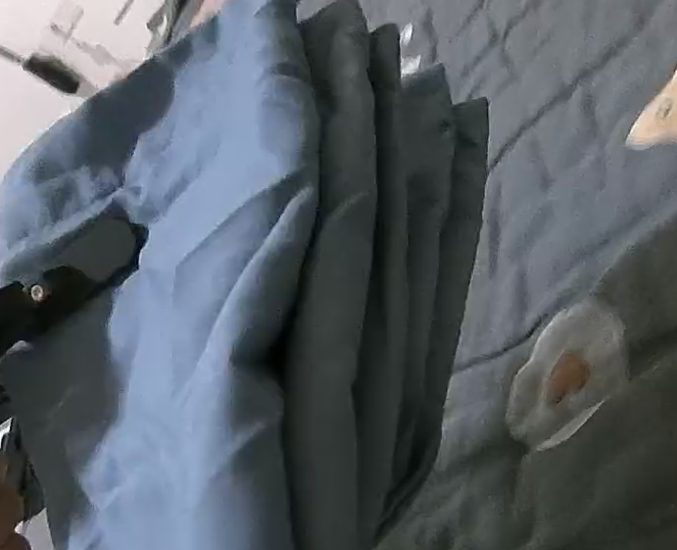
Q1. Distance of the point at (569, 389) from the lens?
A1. Approx. 29.1 cm.

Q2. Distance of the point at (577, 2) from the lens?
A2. Approx. 40.8 cm.

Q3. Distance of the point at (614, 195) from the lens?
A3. Approx. 32.1 cm.

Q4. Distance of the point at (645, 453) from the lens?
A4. Approx. 24.4 cm.

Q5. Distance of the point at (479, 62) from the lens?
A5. Approx. 48.0 cm.

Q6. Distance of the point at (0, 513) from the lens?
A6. Approx. 25.7 cm.

